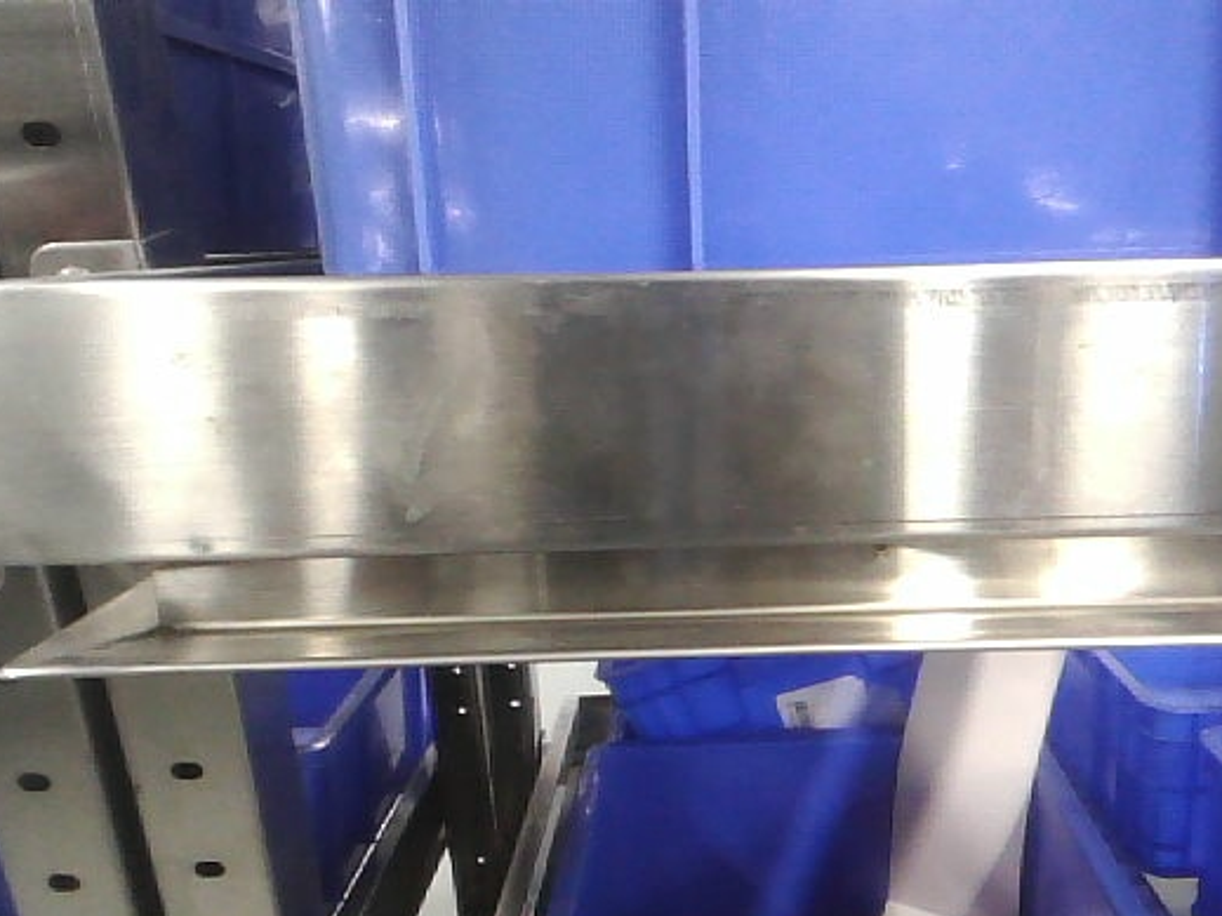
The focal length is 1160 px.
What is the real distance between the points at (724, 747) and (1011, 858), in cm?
23.3
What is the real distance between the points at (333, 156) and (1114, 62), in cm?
19.4
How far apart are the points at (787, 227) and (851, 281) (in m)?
0.025
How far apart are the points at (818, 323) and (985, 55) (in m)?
0.078
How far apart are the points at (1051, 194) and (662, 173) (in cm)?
9.8
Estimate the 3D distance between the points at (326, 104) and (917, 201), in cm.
14.7
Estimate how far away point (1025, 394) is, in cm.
28.9
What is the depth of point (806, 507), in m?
0.296
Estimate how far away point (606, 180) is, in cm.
28.7
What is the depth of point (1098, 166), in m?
0.292
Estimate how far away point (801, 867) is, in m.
0.923
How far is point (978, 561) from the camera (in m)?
0.331
